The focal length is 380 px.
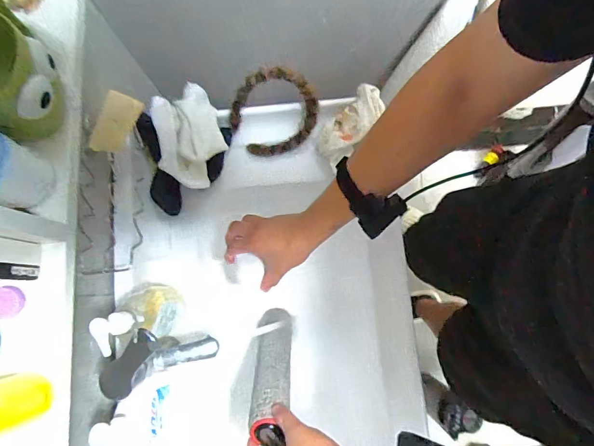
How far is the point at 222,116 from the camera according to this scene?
663mm

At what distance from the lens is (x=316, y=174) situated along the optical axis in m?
0.693

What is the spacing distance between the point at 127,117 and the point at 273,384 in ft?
1.455

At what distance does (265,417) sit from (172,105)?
517 millimetres

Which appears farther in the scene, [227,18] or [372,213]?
[227,18]

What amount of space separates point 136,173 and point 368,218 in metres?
0.354

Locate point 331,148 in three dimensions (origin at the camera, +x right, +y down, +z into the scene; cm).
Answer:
(6.0, -12.6, 64.8)

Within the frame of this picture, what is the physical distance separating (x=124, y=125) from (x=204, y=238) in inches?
9.67

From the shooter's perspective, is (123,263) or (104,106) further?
(123,263)

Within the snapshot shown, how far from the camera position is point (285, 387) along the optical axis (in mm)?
560

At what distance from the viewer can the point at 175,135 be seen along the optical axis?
638mm

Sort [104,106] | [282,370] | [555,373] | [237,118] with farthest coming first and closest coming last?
[237,118]
[282,370]
[104,106]
[555,373]

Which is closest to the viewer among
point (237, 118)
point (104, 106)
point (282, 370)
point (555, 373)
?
point (555, 373)

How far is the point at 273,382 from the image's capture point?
0.567 m

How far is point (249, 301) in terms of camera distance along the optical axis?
2.534 ft

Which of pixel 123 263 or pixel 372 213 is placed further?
pixel 123 263

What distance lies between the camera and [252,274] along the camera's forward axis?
0.767 metres

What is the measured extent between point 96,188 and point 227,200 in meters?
0.216

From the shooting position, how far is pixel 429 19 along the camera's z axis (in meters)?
0.694

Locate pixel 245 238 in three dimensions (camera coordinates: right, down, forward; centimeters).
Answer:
(-7.8, 2.3, 57.5)

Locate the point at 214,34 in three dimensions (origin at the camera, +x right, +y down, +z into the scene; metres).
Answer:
(-0.159, -0.363, 0.733)

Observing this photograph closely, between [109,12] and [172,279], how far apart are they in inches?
18.62

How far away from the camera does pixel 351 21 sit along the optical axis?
2.400ft
